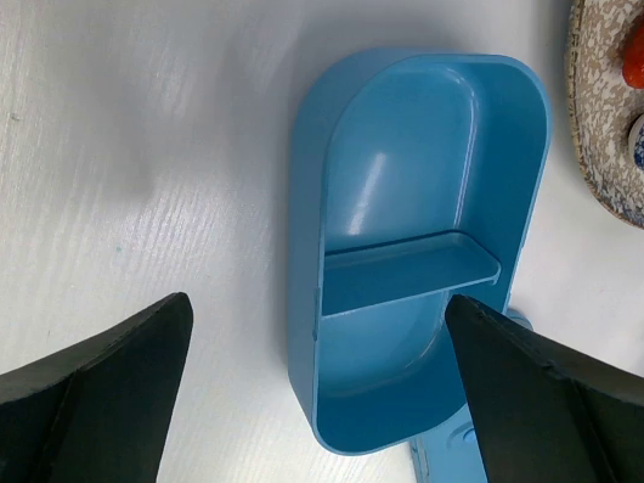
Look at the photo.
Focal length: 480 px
<question>From where this photo was taken, how far away is the surface at (523, 99)?</question>
<answer>approximately 19.0 centimeters</answer>
<question>Point to the lunch box, then give the depth in cm.</question>
<answer>(424, 243), 23.7 centimeters</answer>
<question>Is there an inner divider in this image?</question>
<answer>yes</answer>
<question>the surface at (534, 398) or the surface at (180, 299) nearer to camera</question>
<answer>the surface at (534, 398)</answer>
